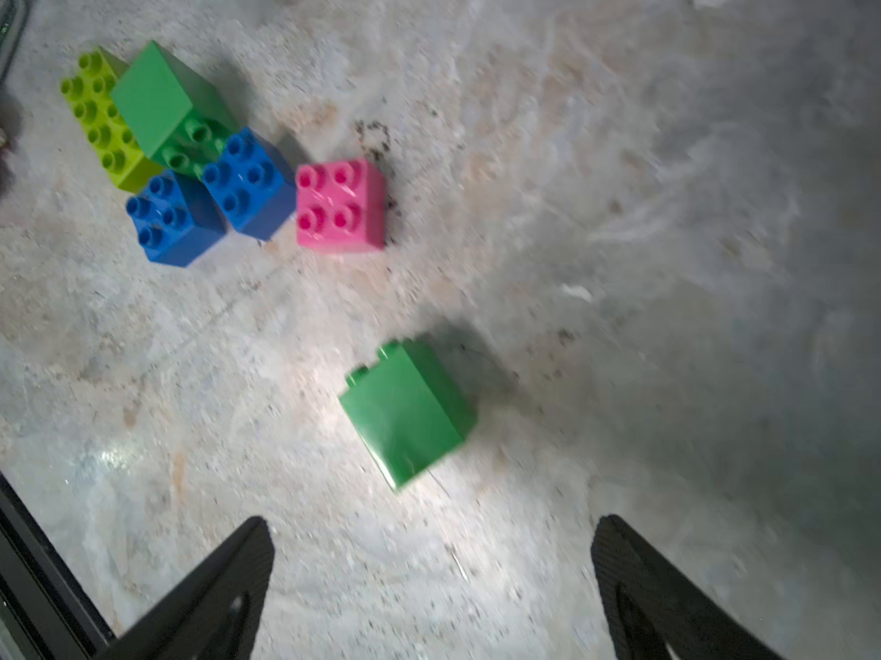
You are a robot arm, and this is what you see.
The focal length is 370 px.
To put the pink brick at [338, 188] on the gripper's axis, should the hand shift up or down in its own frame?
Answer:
Up.
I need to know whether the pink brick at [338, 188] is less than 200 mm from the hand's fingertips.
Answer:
Yes.
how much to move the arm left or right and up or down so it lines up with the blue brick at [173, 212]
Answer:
Left 117 mm; up 56 mm.
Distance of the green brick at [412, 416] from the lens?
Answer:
~130 mm.
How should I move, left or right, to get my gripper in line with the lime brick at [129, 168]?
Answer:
Left.
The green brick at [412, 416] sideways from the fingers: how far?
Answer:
Left 5 mm.
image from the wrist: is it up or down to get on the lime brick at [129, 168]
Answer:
Up.
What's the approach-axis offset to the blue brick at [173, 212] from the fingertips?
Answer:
~111 mm.
